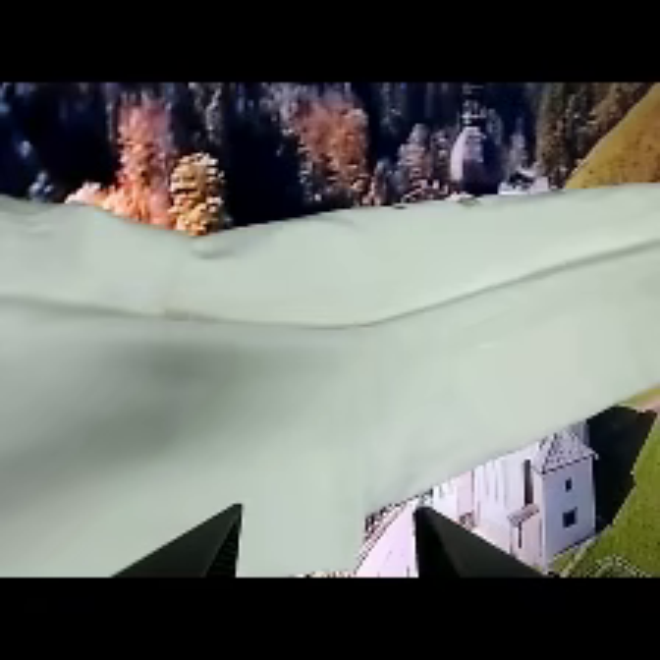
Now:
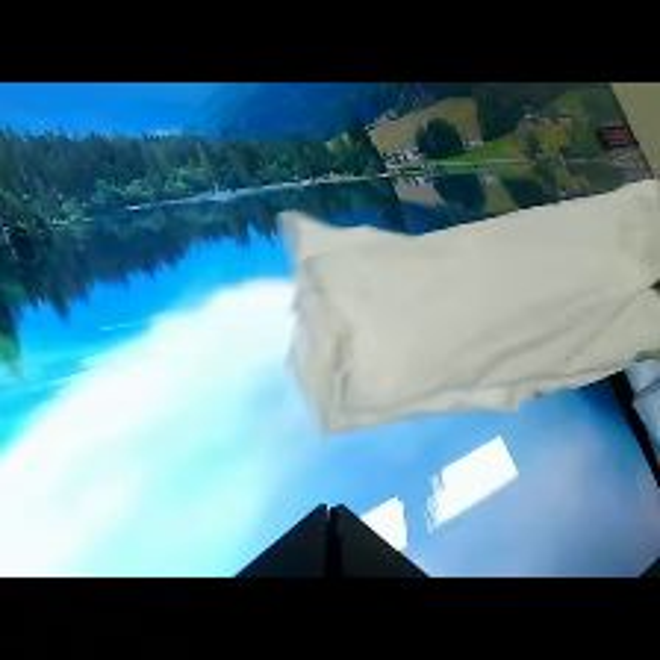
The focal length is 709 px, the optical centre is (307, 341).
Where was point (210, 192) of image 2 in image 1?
out of view
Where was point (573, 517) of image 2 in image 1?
out of view
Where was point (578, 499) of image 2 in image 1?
out of view
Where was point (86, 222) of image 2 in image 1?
out of view
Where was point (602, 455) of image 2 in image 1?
out of view
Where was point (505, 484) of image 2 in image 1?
out of view
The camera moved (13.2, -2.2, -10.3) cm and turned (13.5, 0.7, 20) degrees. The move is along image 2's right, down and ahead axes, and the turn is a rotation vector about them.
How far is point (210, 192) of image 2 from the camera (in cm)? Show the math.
Same point in image 1: out of view, so can't triangulate
Depth by eye ≈ 56.4 cm
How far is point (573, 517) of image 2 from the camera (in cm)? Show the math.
Same point in image 1: out of view, so can't triangulate
Depth by eye ≈ 67.2 cm
